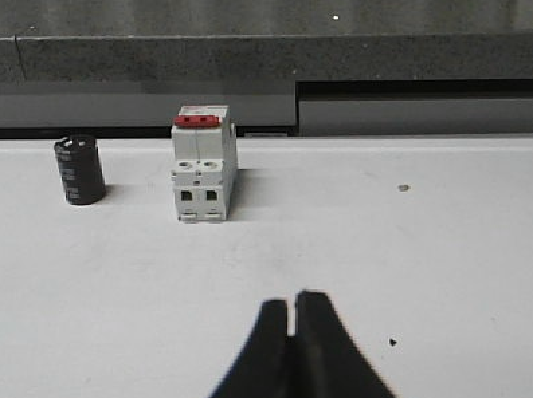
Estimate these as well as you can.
Measured end to end, the black cylinder near x=78, y=162 is approximately 5.2 centimetres.
The black cylinder near x=78, y=162 sits 48.3 centimetres from the camera.
